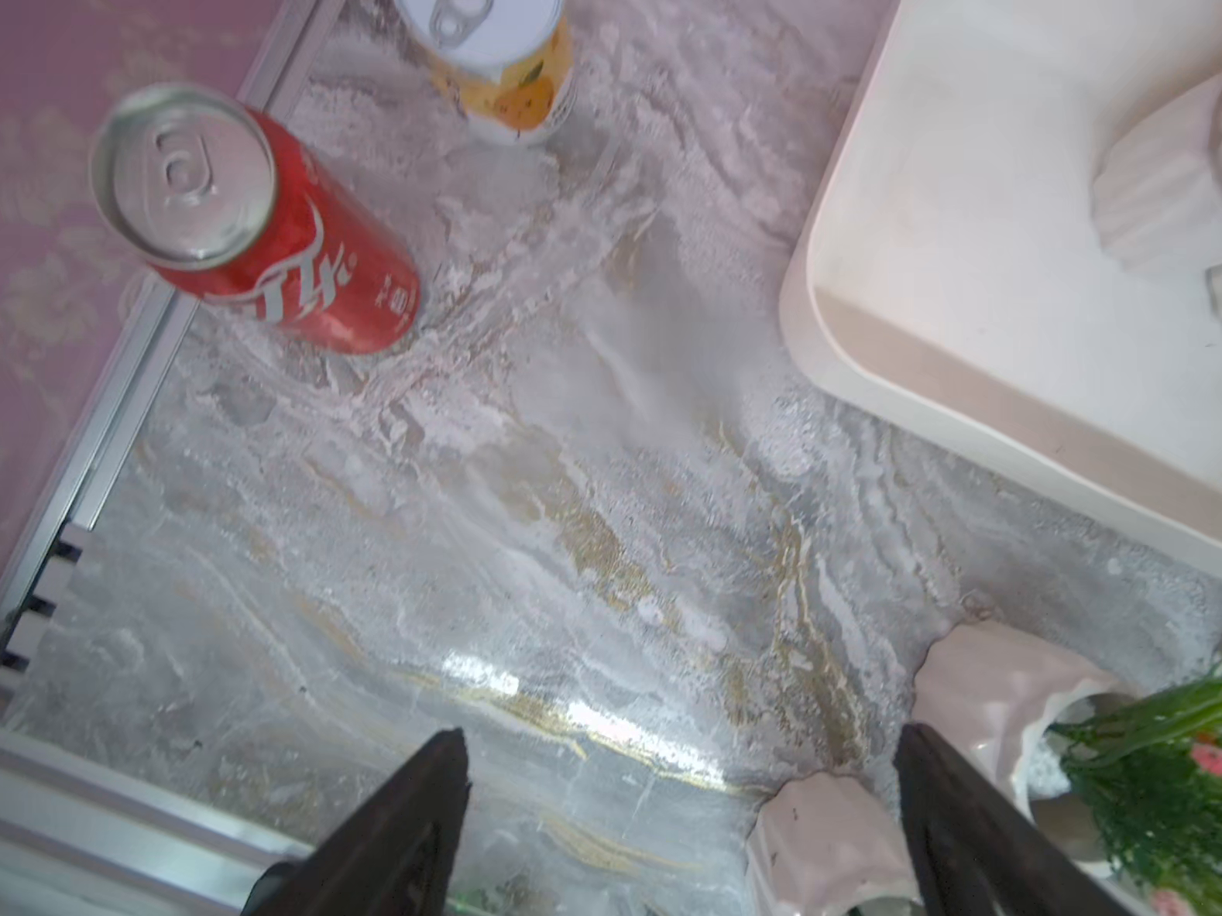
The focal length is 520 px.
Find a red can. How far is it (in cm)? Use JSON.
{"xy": [269, 232], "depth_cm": 17.0}
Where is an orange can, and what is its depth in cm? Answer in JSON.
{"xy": [509, 72], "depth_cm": 23.5}
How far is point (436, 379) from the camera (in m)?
0.282
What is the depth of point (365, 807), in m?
0.074
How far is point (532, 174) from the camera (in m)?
0.289
